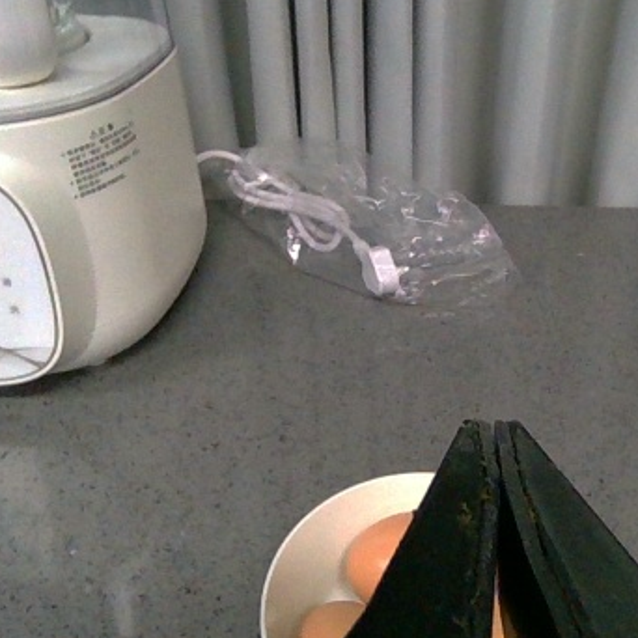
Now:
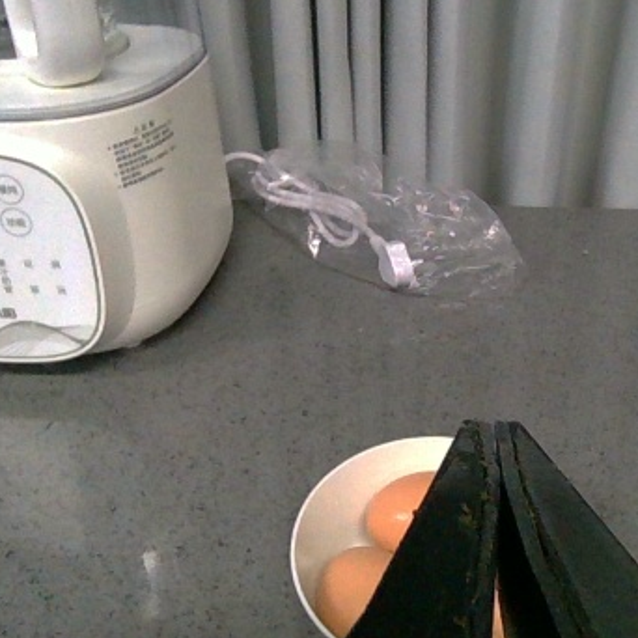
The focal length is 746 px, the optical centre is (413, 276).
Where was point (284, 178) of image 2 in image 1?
[262, 177]
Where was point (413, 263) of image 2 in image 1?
[398, 271]
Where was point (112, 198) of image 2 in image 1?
[68, 209]
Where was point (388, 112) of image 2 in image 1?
[372, 109]
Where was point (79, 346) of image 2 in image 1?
[36, 368]
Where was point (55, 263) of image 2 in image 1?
[5, 281]
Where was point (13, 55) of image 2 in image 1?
out of view
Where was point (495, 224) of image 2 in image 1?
[485, 228]
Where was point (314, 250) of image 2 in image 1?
[294, 256]
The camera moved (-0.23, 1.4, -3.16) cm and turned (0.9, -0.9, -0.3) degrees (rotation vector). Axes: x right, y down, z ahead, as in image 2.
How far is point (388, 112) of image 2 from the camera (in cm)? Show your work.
Match in image 1: (372, 109)
Lens distortion: small
Corrected for the turn = (372, 109) rotated by (-0.9, 0.9, 0.3) degrees = (385, 121)
Shift in y = 121 - 112 = 9 px, too small to triangulate
Estimated depth ≈ 66.4 cm
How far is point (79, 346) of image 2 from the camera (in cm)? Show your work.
Match in image 1: (36, 368)
Lens distortion: small
Corrected for the turn = (36, 368) rotated by (-0.9, 0.9, 0.3) degrees = (49, 377)
Shift in y = 377 - 346 = 31 px
Pixels from centre = 377 - 276 = 101 px
Depth = (focal length · move down - pixels from centre · move ahead) / shift = (746 · 1.4 - 101 · (-3.16)) / 31 = (1044.4 - (-319.16)) / 31 = 1363.56 / 31 = 44.0 cm
